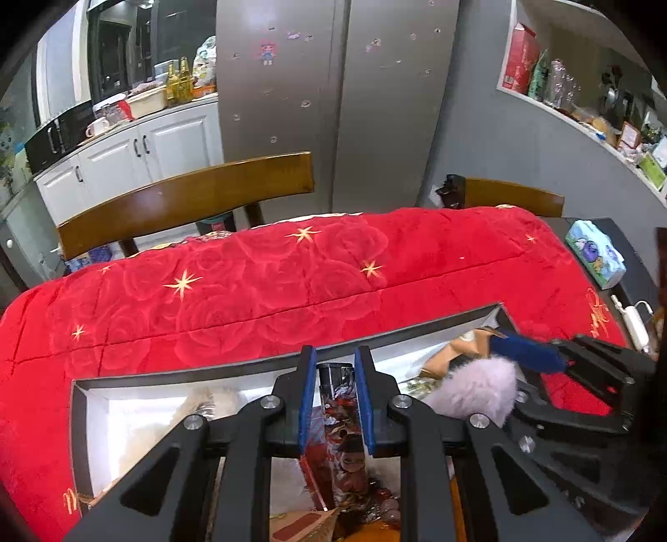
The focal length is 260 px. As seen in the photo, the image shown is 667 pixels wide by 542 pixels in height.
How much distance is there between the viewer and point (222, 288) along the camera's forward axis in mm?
198

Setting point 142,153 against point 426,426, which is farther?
point 142,153

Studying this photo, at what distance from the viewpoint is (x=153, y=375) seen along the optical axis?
110 millimetres

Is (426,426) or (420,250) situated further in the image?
(420,250)

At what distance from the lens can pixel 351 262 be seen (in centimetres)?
22.8

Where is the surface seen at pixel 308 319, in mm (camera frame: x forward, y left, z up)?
(190, 19, -25)

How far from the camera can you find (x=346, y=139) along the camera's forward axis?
2.860ft

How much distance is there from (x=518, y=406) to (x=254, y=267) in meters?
0.212

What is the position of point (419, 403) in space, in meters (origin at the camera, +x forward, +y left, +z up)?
(0.075, -0.028, -0.039)

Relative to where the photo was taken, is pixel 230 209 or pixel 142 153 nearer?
pixel 230 209

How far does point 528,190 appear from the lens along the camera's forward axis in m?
0.455

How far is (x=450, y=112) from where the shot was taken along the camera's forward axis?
83.5 cm

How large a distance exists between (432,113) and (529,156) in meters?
0.461

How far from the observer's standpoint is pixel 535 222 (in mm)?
317

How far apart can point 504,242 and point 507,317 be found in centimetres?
17.4

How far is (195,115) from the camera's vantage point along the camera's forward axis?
89.1cm

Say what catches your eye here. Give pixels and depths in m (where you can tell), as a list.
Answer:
- red quilt [250,292]: 0.199 m
- brown paper pouch [454,345]: 0.139 m
- grey-rimmed open box [188,371]: 0.116 m
- tall printed tube [337,412]: 0.103 m
- blue tissue pack [595,258]
- white charger [633,320]

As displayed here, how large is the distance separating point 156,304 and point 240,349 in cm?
9.2
